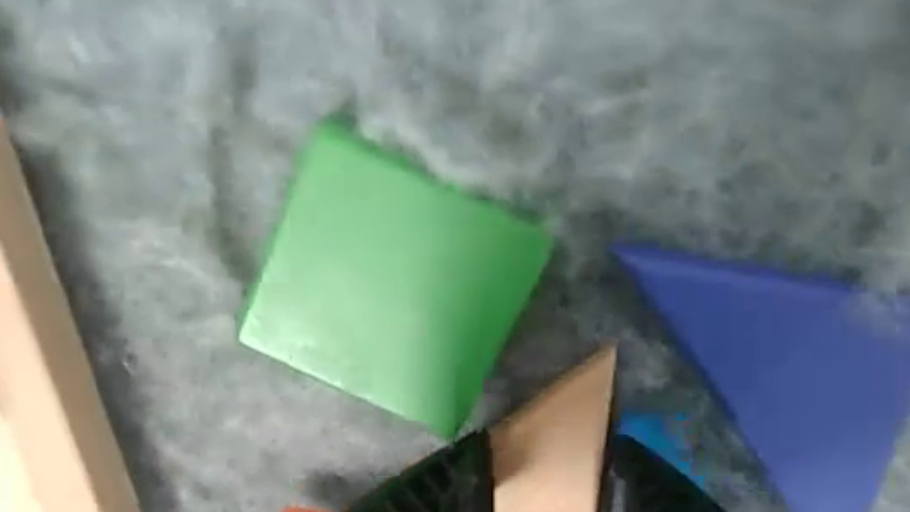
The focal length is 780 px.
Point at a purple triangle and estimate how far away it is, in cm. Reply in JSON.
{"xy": [816, 371], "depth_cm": 11.3}
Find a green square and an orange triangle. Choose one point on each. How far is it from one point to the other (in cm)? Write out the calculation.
Green square: pixel (397, 278), depth ≈ 11.0 cm
Orange triangle: pixel (547, 445), depth ≈ 11.7 cm
Offset across the image ≈ 3.2 cm
Depth offset = 11.7 − 11.0 = 0.7 cm
Total distance = √(offset across the image² + depth offset²) = √(3.2² + 0.7²) = 3.3 cm
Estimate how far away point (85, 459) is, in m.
0.122
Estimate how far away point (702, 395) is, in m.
0.126
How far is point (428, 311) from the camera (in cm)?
11.1
